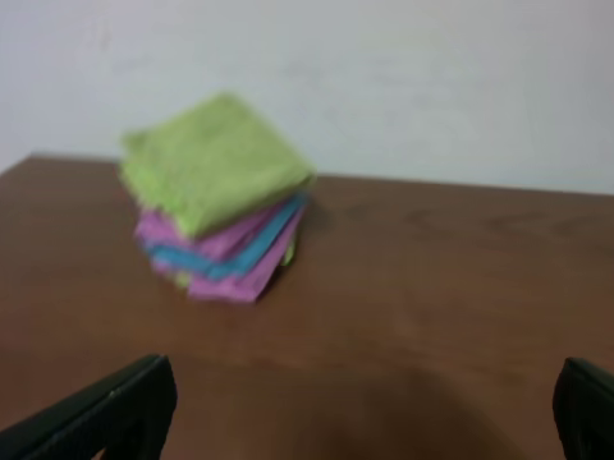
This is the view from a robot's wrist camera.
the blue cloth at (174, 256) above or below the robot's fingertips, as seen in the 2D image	above
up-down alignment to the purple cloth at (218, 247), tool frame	106 millimetres down
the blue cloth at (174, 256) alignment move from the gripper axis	179 millimetres left, then 124 millimetres down
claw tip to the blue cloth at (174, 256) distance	350 millimetres
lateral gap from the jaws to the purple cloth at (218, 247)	130 millimetres left
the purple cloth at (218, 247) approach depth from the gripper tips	260 millimetres
